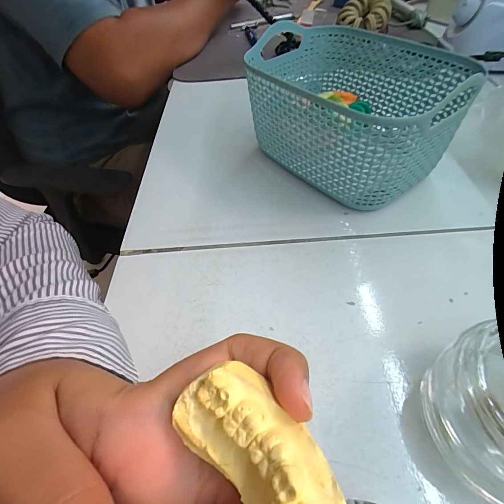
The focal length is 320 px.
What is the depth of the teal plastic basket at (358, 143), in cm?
27.0
